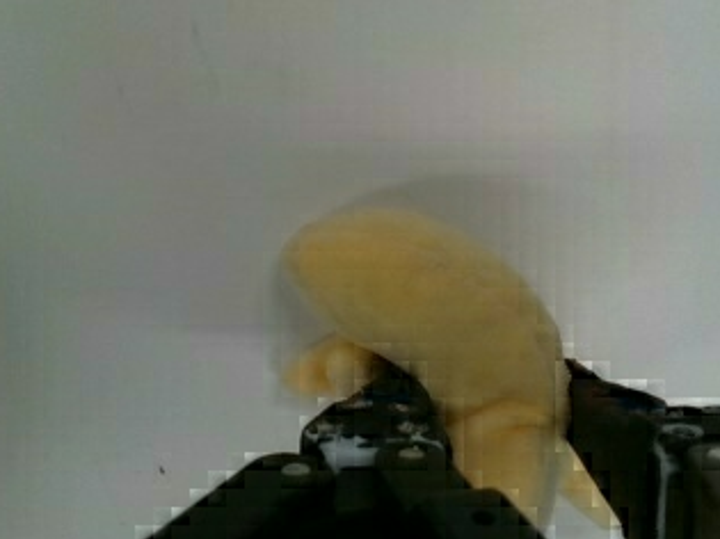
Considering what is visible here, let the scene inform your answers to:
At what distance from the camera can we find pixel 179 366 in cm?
18.3

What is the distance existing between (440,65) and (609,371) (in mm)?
90

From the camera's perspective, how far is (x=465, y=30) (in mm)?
175

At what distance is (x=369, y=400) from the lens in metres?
0.142

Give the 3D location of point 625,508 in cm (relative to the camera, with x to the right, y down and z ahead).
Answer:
(5.2, 4.7, 13.9)

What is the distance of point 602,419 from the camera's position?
150 millimetres

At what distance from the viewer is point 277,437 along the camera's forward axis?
18.6cm

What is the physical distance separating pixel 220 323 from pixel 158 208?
3.3 centimetres

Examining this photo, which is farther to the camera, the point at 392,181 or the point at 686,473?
the point at 392,181

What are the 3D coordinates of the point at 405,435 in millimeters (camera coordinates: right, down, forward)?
(8, 29, 122)

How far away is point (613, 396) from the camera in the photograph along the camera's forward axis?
0.149 meters

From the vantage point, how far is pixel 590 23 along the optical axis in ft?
0.574

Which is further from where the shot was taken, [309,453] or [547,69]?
[547,69]

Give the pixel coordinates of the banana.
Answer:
(433, 304)

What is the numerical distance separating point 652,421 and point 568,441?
1.49 inches

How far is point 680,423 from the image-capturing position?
12.7 centimetres

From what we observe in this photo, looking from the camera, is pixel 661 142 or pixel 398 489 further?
pixel 661 142

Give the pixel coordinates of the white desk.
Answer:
[67,167]
